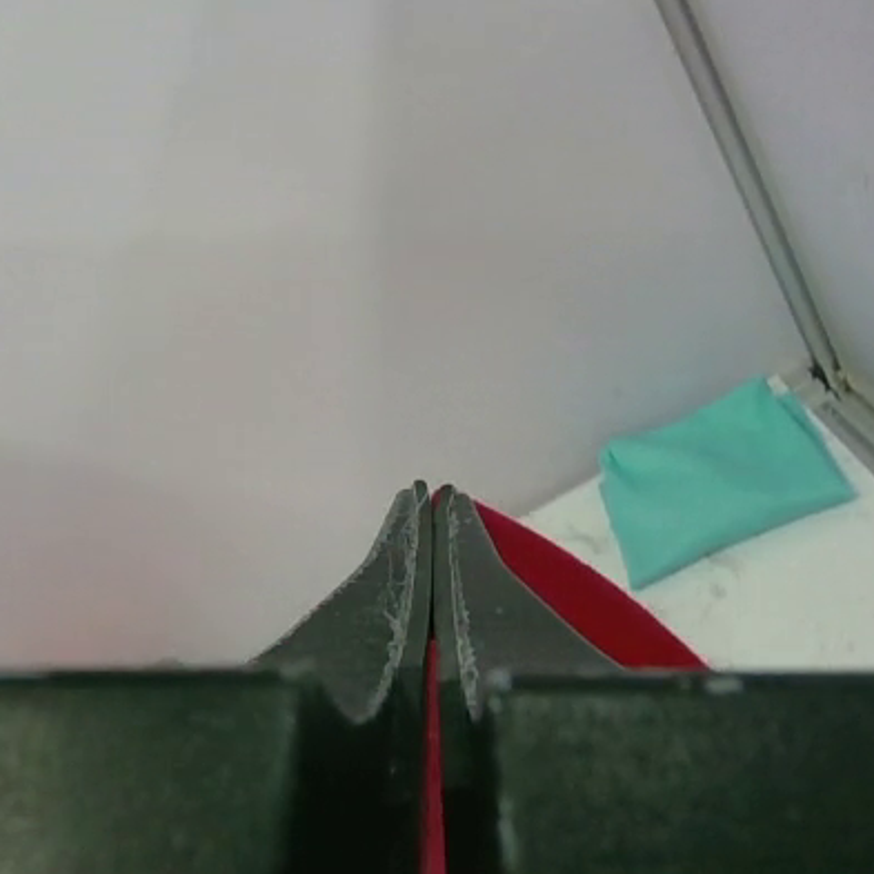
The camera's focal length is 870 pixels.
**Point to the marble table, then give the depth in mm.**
(861, 621), 689 mm

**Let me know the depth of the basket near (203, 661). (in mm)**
not in this picture

